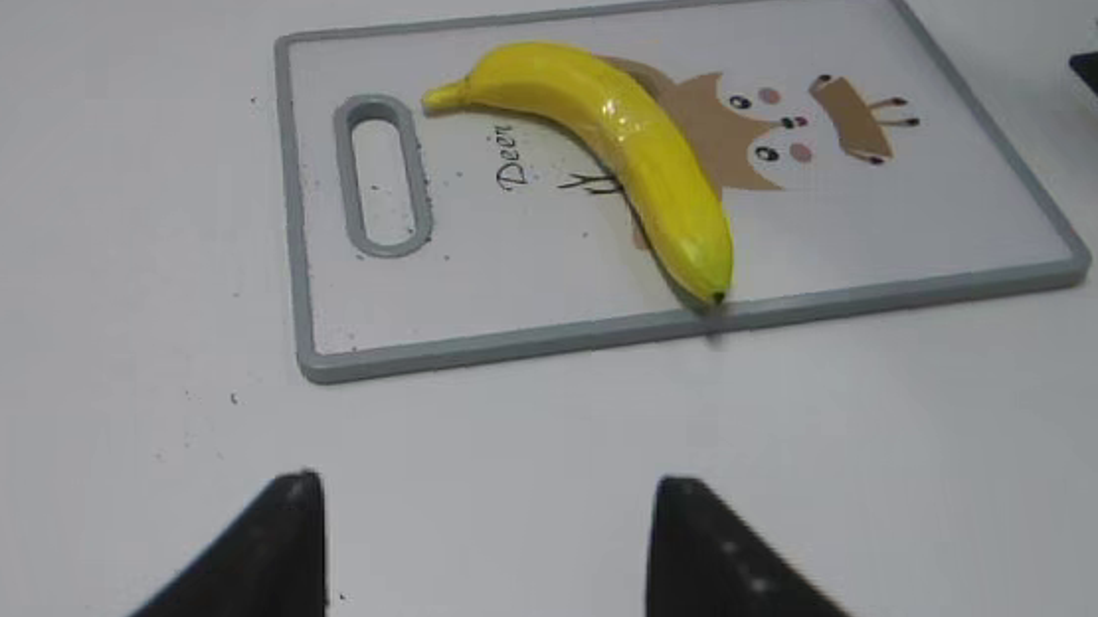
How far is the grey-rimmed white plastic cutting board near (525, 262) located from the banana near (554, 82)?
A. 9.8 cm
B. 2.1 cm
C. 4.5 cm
A

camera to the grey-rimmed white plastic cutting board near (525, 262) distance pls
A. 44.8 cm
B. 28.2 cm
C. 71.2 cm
A

